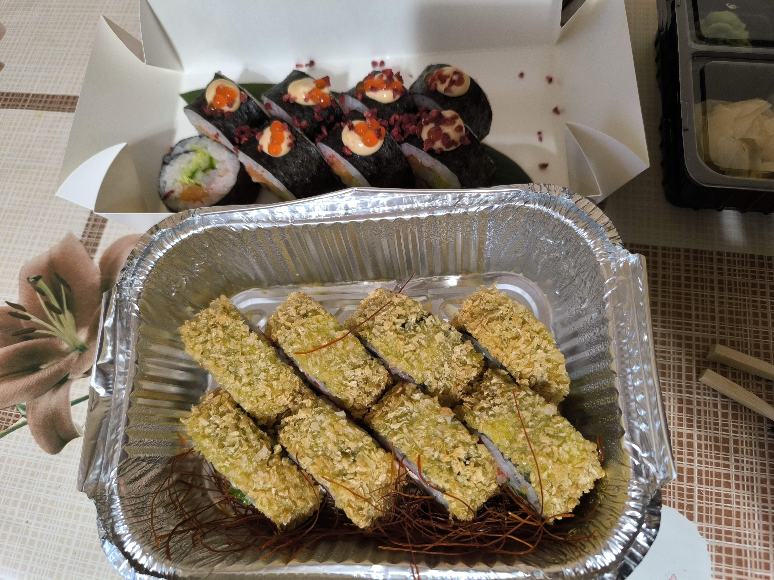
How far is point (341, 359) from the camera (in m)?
0.211
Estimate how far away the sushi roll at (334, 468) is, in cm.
21.0
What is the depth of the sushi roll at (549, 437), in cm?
20.4
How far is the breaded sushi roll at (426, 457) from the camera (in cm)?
20.7
